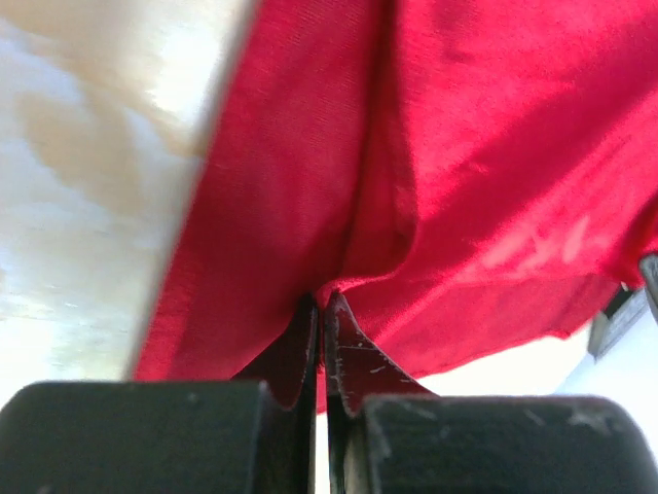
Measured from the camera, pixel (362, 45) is 10 centimetres away.
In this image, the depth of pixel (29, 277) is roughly 9 centimetres.
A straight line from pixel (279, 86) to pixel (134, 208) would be 4 centimetres long.
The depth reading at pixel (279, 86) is 10 centimetres.
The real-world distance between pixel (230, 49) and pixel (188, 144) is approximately 2 centimetres.
